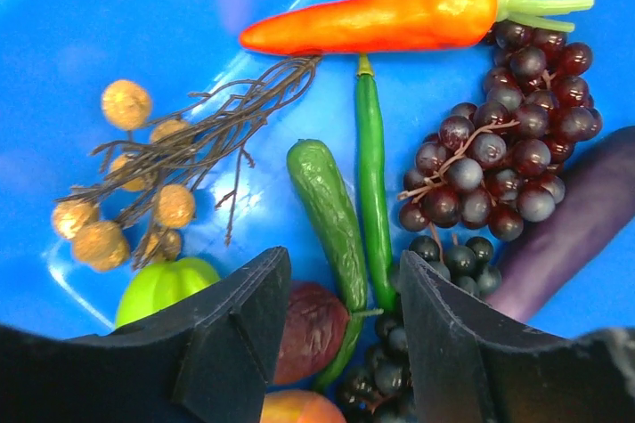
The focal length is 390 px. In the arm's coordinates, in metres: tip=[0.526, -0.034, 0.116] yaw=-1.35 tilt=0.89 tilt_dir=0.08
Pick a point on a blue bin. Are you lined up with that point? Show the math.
Blue bin: pixel (57, 44)
Spot straight below the gripper: (326, 240)
Gap right in the image ≈ -0.099 m
Gap up in the image ≈ 0.075 m
Image right, in the arm's axes = (cos(yaw), sin(yaw)) = (cos(-1.35), sin(-1.35)) = (0.219, -0.976)
Image up, in the arm's axes = (-sin(yaw), cos(yaw)) = (0.976, 0.219)
Move = gap right · image right + gap up · image up = -0.099 · (0.219, -0.976) + 0.075 · (0.976, 0.219) = (0.052, 0.113) m
New position = tip + move = (0.526, -0.034) + (0.052, 0.113) = (0.578, 0.079) m
Distance to move = √(0.052² + 0.113²) = 0.124 m
Lined up (within 0.02 m)? 0.124 ≥ 0.02, so no
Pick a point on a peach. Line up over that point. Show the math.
Peach: pixel (290, 405)
Spot straight below the gripper: (326, 240)
Gap right in the image ≈ -0.020 m
Gap up in the image ≈ -0.085 m
Image right, in the arm's axes = (cos(yaw), sin(yaw)) = (cos(-1.35), sin(-1.35)) = (0.219, -0.976)
Image up, in the arm's axes = (-sin(yaw), cos(yaw)) = (0.976, 0.219)
Move = gap right · image right + gap up · image up = -0.020 · (0.219, -0.976) + (-0.085) · (0.976, 0.219) = (-0.087, 0.001) m
New position = tip + move = (0.526, -0.034) + (-0.087, 0.001) = (0.439, -0.033) m
Distance to move = √((-0.087)² + 0.001²) = 0.087 m
Lined up before the move (within 0.02 m)? 0.087 ≥ 0.02, so no
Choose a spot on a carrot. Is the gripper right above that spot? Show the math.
Carrot: pixel (367, 24)
Spot straight below the gripper: (326, 240)
Gap right in the image ≈ 0.021 m
Gap up in the image ≈ 0.120 m
Image right, in the arm's axes = (cos(yaw), sin(yaw)) = (cos(-1.35), sin(-1.35)) = (0.219, -0.976)
Image up, in the arm's axes = (-sin(yaw), cos(yaw)) = (0.976, 0.219)
Move = gap right · image right + gap up · image up = 0.021 · (0.219, -0.976) + 0.120 · (0.976, 0.219) = (0.122, 0.006) m
New position = tip + move = (0.526, -0.034) + (0.122, 0.006) = (0.648, -0.028) m
Distance to move = √(0.122² + 0.006²) = 0.122 m
Lined up (within 0.02 m)? 0.122 ≥ 0.02, so no
